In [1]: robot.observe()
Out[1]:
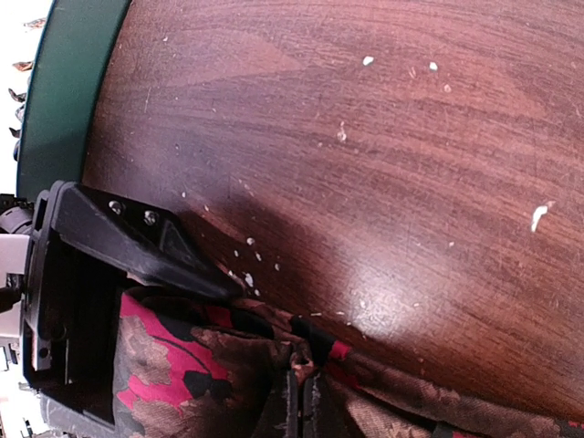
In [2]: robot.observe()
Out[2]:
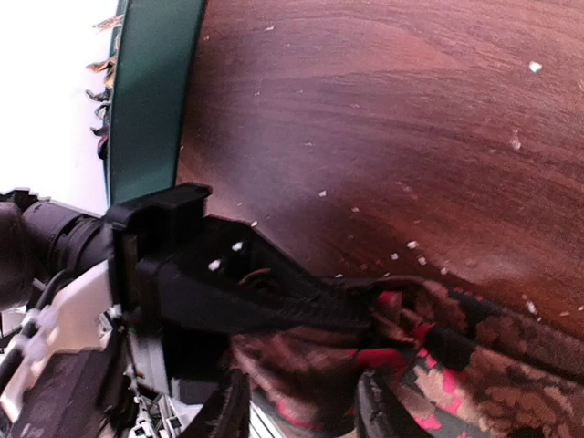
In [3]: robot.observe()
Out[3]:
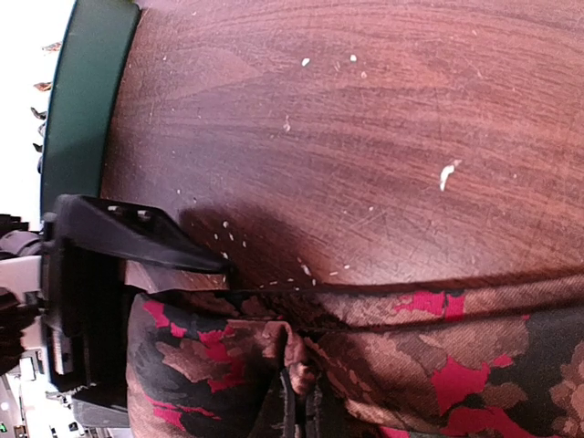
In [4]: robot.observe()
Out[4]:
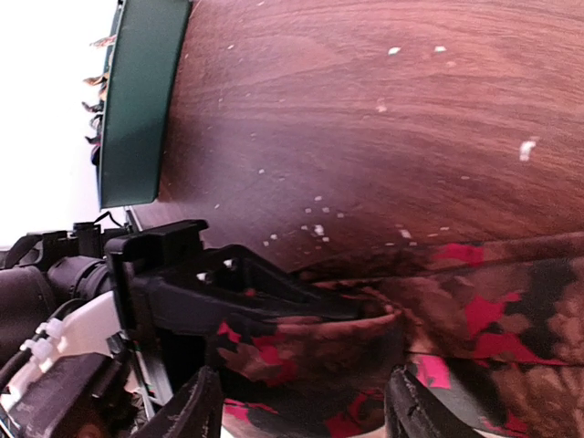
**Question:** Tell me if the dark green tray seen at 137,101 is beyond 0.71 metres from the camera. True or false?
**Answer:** False

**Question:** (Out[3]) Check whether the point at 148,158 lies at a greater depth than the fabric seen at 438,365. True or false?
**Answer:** True

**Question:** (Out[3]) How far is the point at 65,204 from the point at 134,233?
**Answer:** 0.041 metres

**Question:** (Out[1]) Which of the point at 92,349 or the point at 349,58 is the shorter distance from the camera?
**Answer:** The point at 349,58

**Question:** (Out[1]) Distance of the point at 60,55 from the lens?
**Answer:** 0.218 metres

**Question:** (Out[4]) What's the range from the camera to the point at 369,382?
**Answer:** 0.095 metres

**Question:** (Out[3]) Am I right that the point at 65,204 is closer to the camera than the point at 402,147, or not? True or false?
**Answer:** False

